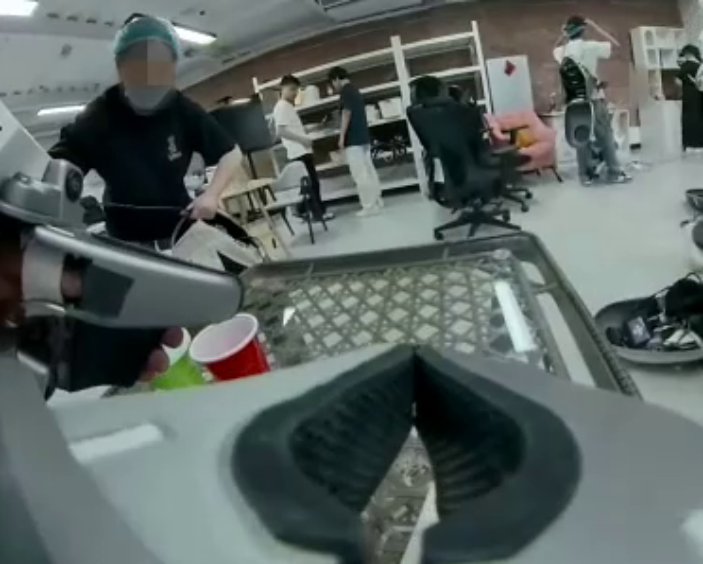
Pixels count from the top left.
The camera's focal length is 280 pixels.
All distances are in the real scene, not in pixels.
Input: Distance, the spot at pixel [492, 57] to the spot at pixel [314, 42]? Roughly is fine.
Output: Approx. 2.7 m.
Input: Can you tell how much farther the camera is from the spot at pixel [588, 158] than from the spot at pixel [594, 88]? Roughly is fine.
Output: Approx. 0.4 m.
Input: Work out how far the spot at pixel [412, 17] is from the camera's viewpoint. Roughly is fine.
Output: Approx. 2.7 m.
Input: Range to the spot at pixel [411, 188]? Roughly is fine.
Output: Approx. 3.8 m.
